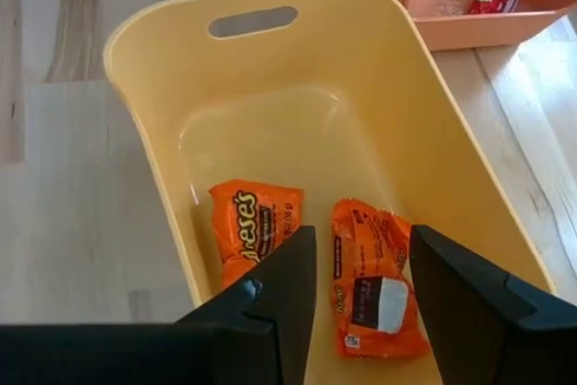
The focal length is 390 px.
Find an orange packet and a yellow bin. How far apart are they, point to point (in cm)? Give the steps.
Orange packet: pixel (374, 302), depth ~ 20.6 cm
Yellow bin: pixel (308, 105), depth ~ 25.2 cm
Offset across the image ~ 12.1 cm
Depth offset = 25.2 - 20.6 = 4.6 cm
Straight-line distance = sqrt(offset across the image**2 + depth offset**2) = sqrt(12.1**2 + 4.6**2) = 12.9 cm
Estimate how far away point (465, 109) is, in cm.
28.8
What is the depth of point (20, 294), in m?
0.185
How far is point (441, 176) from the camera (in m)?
0.203
